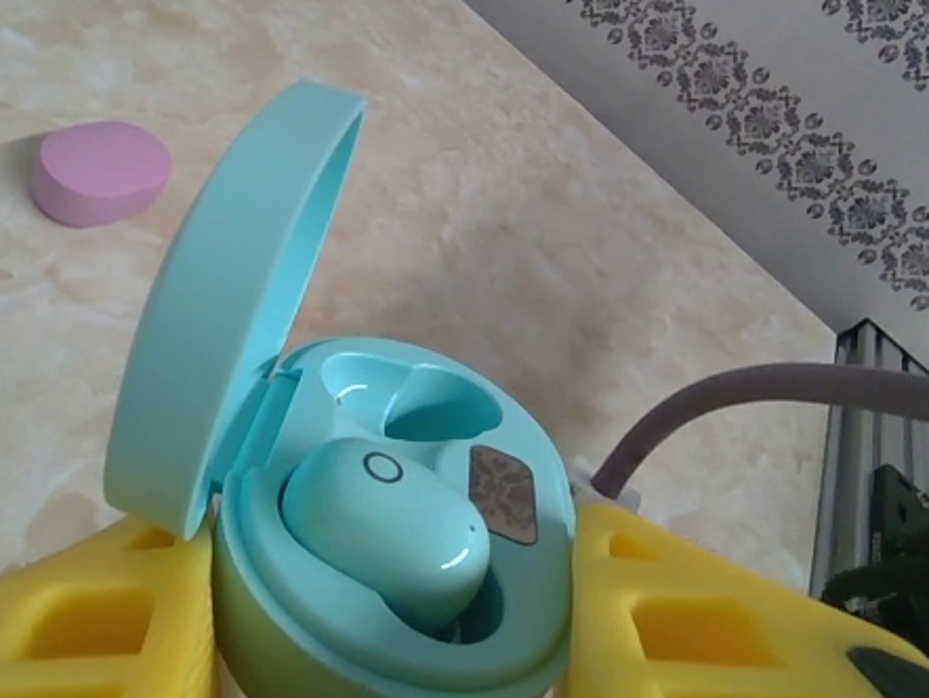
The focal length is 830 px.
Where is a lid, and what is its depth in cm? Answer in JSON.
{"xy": [240, 261], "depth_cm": 7.2}
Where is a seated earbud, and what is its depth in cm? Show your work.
Position in the image: (370, 509)
Edge pixels: (303, 461), (476, 588)
Size in the image = √((476 − 303)² + (588 − 461)²) = 215 px
Physical size ≈ 2.0 cm
Depth = focal length × physical size ÷ size in the image = 830 × 2.0 ÷ 215 = 7.7 cm
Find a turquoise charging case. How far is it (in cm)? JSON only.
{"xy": [221, 413], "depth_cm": 7.2}
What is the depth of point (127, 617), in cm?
7.1
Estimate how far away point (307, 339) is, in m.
0.38
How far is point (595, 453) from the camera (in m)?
0.43
